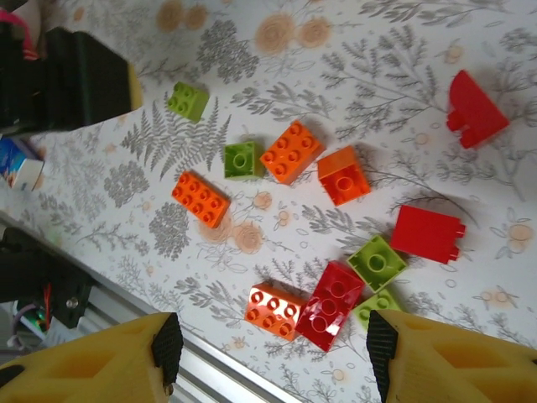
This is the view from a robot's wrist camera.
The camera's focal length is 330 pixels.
Sweeping your eyes across from the right edge, would the green lego at pixel (375, 262) be seen before or after the midpoint? Return JSON.
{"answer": "before"}

If the red plastic brick at pixel (425, 234) were exchanged with the orange lego at pixel (297, 149), would the red plastic brick at pixel (425, 234) have to travel rightward in the camera's view? Return JSON.
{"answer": "no"}

In which direction, rightward or leftward from the camera, would a sideways sweep of the orange lego at pixel (297, 149) bring it into contact with the red plastic brick at pixel (425, 234)? Return JSON.
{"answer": "rightward"}

A stop to keep the green lego at pixel (375, 262) from being shoved away by the gripper should go on which side of the green lego at pixel (375, 262), left or right, in the camera's view? Return JSON.
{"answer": "right"}

